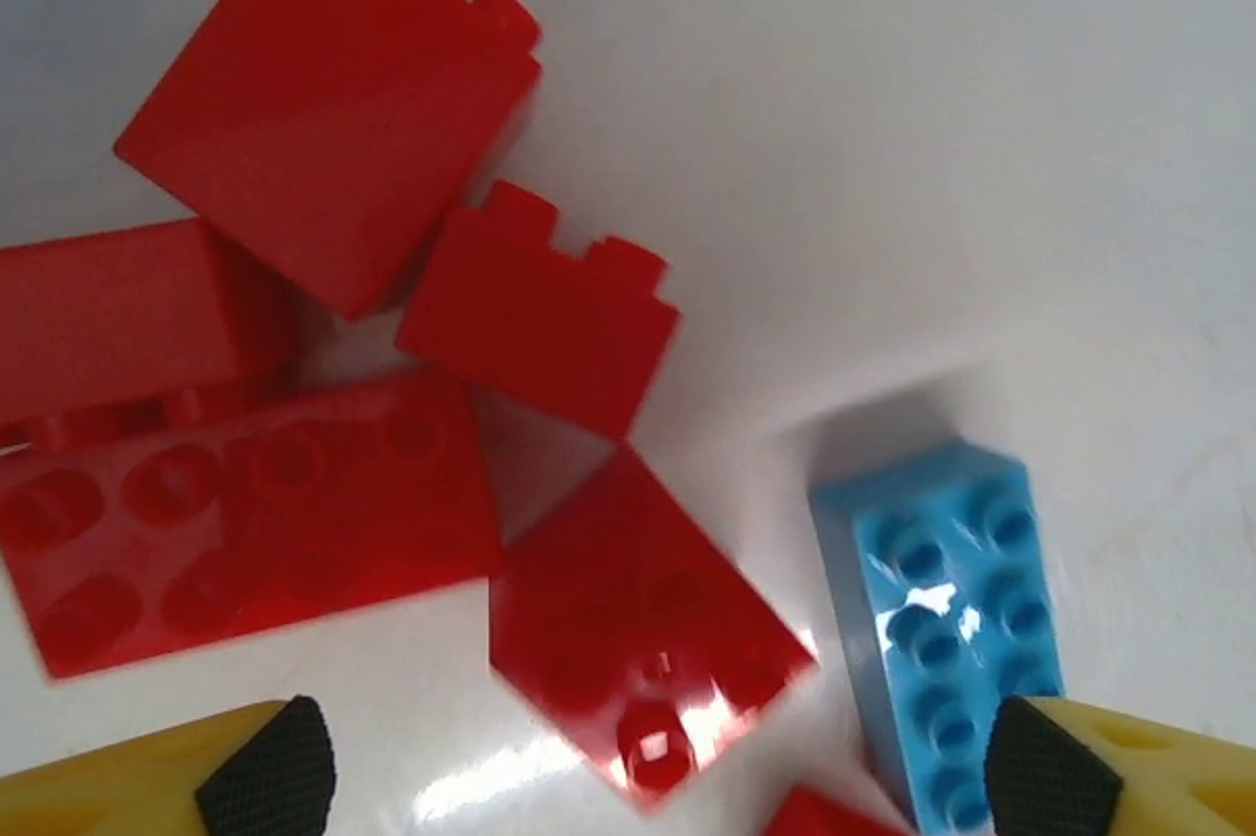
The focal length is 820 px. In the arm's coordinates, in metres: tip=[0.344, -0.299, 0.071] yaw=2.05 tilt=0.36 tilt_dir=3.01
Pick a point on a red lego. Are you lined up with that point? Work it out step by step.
Red lego: pixel (539, 323)
Going straight down, the gripper lands at: (639, 697)
Offset right in the image: about -0.010 m
Offset up in the image: about 0.047 m
Image right, in the arm's axes = (cos(yaw), sin(yaw)) = (cos(2.05), sin(2.05)) = (-0.461, 0.887)
Image up, in the arm's axes = (-sin(yaw), cos(yaw)) = (-0.887, -0.461)
Move = offset right * image right + offset up * image up = -0.010 * (-0.461, 0.887) + 0.047 * (-0.887, -0.461) = (-0.037, -0.031) m
New position = tip + move = (0.344, -0.299) + (-0.037, -0.031) = (0.307, -0.330) m
Length of the move = sqrt((-0.037)^2 + (-0.031)^2) = 0.048 m
Lined up (within 0.02 m)? 0.048 >= 0.02, so no
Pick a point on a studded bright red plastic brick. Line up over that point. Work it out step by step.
Studded bright red plastic brick: pixel (339, 94)
Going straight down, the gripper lands at: (639, 697)
Offset right in the image: about -0.032 m
Offset up in the image: about 0.073 m
Image right, in the arm's axes = (cos(yaw), sin(yaw)) = (cos(2.05), sin(2.05)) = (-0.461, 0.887)
Image up, in the arm's axes = (-sin(yaw), cos(yaw)) = (-0.887, -0.461)
Move = offset right * image right + offset up * image up = -0.032 * (-0.461, 0.887) + 0.073 * (-0.887, -0.461) = (-0.050, -0.062) m
New position = tip + move = (0.344, -0.299) + (-0.050, -0.062) = (0.294, -0.361) m
Length of the move = sqrt((-0.050)^2 + (-0.062)^2) = 0.080 m
Lined up before moving (within 0.02 m)? 0.080 >= 0.02, so no
